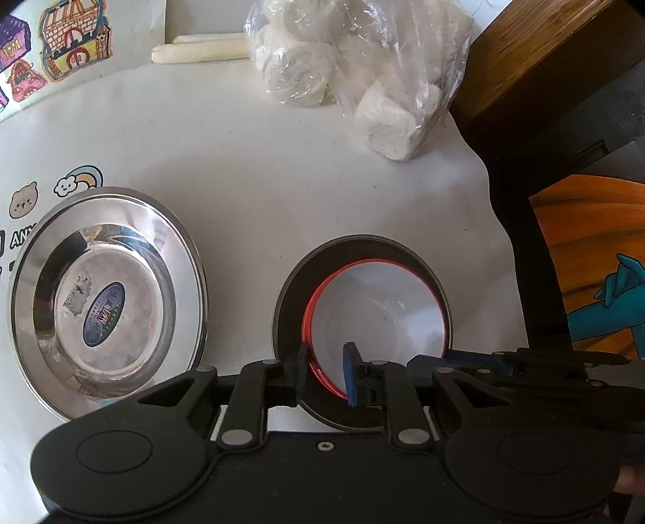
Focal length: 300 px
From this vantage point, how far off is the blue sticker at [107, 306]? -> I'd say 17.4 centimetres.
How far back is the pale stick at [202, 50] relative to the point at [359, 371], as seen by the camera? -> About 12.0 centimetres.
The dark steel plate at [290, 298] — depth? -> Somewhere near 17.2 centimetres.
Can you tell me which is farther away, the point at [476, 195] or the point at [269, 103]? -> The farther one is the point at [476, 195].
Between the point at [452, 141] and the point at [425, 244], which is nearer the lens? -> The point at [425, 244] is closest.
